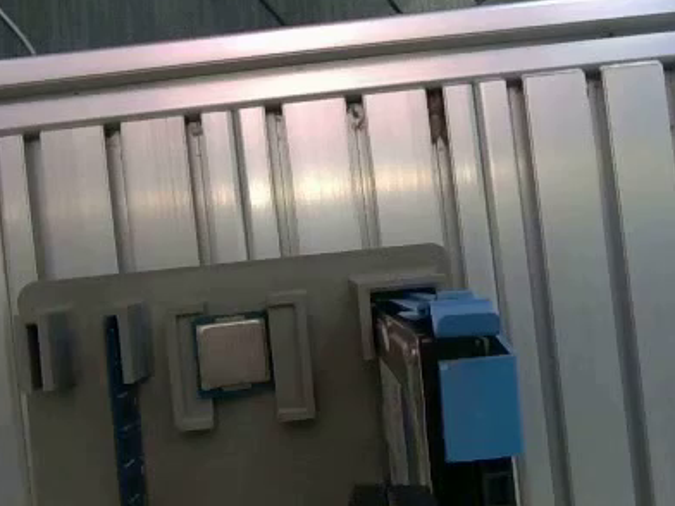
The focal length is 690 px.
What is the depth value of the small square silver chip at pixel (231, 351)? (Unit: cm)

31.4 centimetres.

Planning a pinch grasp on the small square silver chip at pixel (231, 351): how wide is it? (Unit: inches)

1.3 inches.

